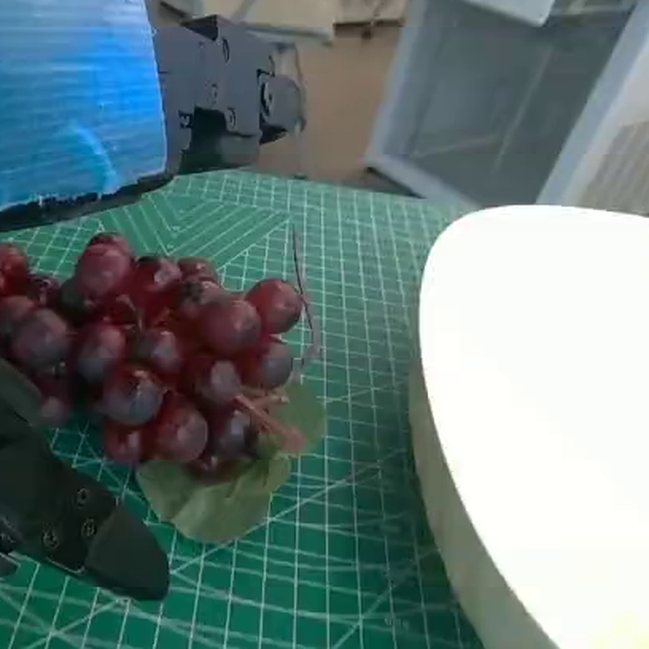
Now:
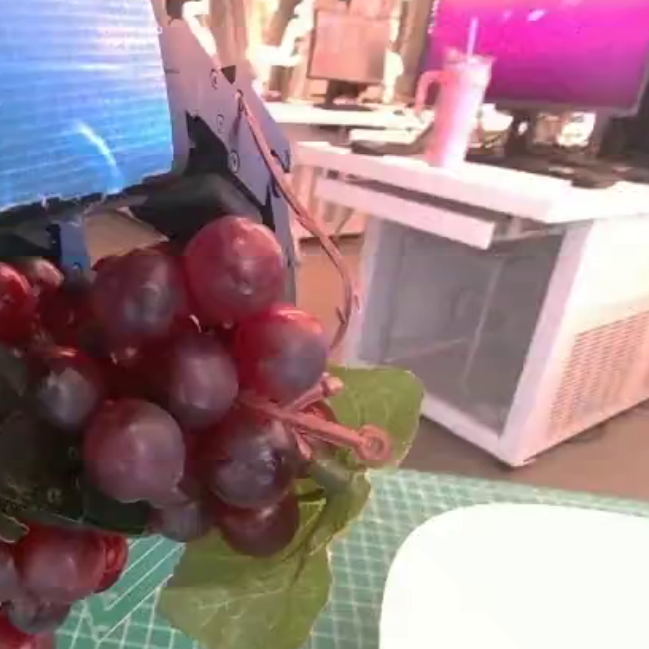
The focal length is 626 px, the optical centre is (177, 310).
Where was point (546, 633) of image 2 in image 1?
[565, 325]
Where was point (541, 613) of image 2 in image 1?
[564, 308]
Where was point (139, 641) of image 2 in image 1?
hidden
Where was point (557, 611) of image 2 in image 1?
[579, 307]
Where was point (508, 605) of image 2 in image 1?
[534, 299]
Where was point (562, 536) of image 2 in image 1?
[599, 240]
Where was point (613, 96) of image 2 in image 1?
out of view
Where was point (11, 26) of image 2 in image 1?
moved
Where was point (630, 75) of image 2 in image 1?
out of view
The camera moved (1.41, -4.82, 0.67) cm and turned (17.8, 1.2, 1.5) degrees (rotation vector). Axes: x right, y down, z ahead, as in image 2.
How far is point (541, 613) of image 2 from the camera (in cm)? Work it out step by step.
Match in image 1: (564, 308)
Lens distortion: small
Without the rotation = (564, 308) rotated by (-17.8, -1.2, -1.5) degrees = (566, 497)
Parallax in y = 497 - 613 = -116 px
Pixels from centre = 497 - 310 = 187 px
Depth = (focal length * move down - pixels from centre * move ahead) / parallax = (626 * (-4.82) - 187 * 0.67) / (-116) = (-3017.32 - 125.29) / (-116) = -3142.61 / (-116) = 27.1 cm
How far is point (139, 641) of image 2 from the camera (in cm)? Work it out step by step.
Match in image 1: hidden, so can't triangulate
Depth by eye: about 25.1 cm
